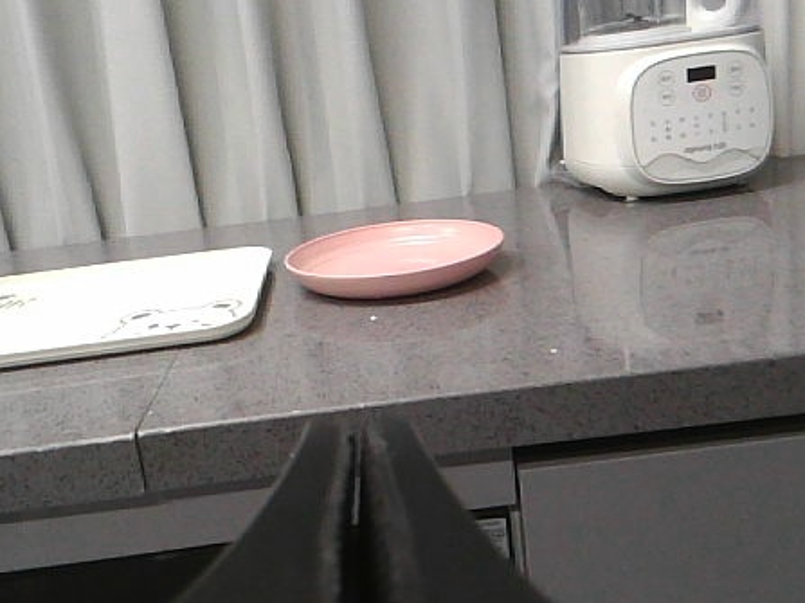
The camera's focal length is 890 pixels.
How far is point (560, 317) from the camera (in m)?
0.651
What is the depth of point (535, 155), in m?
1.165
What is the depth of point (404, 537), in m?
0.086
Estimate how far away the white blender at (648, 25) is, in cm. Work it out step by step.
Real size ≈ 21.9 cm
Endpoints: (564, 28), (757, 22)
Apparent size = √((757 - 564)² + (28 - 22)²) = 193 px
Distance = focal length · real size / apparent size = 890 · 21.9 / 193 = 101.0 cm
